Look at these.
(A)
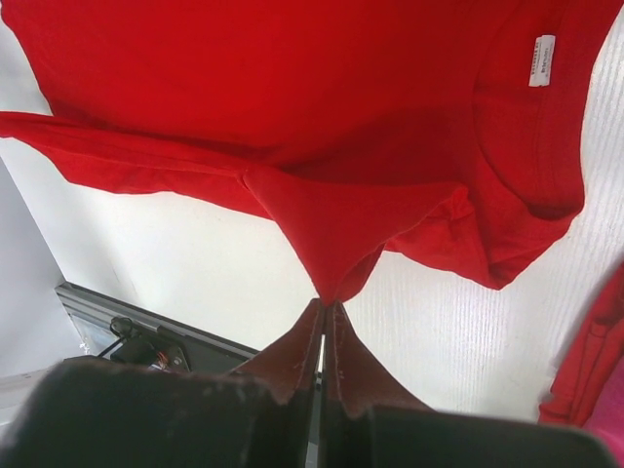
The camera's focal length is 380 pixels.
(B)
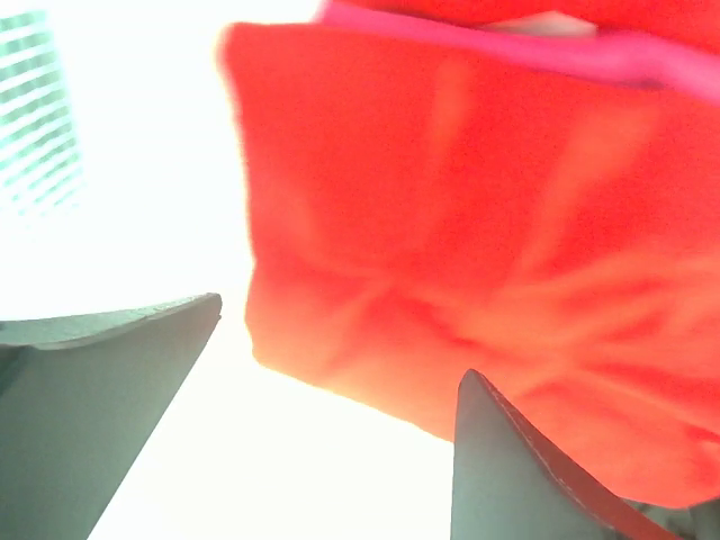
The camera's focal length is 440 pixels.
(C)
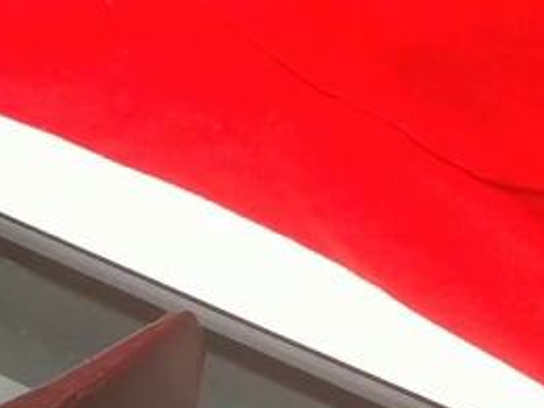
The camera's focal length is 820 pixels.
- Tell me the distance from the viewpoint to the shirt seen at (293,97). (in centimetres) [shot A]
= 31.5
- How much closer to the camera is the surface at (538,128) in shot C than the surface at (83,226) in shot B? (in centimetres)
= 11.5
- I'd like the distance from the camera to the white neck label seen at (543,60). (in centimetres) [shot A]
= 22.8
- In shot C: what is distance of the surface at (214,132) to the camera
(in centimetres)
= 24.6
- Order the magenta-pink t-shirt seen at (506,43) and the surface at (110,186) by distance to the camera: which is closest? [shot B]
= magenta-pink t-shirt seen at (506,43)
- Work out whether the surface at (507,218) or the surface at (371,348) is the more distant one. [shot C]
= surface at (371,348)
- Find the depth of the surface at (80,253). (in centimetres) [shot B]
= 32.1
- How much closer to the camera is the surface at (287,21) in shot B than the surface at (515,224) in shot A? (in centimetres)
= 10.7
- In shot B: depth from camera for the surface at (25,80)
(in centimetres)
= 23.1
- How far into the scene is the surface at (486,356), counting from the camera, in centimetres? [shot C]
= 27.6
